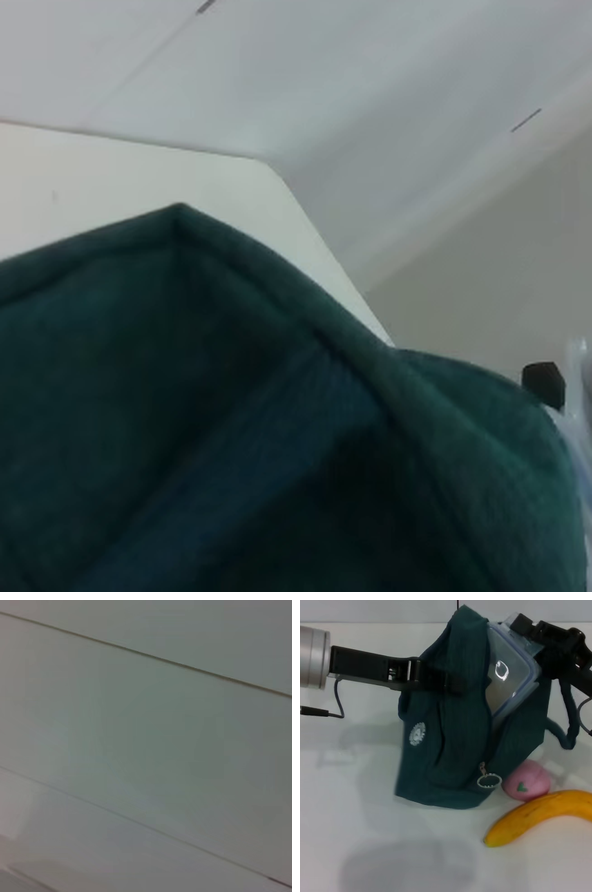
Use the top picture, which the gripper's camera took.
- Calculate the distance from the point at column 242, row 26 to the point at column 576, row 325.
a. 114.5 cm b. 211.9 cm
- a.
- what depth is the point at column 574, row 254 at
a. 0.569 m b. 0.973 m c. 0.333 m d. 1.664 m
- d.
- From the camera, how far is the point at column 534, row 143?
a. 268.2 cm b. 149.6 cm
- b.
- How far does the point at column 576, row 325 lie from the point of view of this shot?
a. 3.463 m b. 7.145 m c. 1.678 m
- c.
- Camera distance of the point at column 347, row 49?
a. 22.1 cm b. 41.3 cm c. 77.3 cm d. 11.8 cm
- c.
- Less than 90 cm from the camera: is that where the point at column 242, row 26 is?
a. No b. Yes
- b.
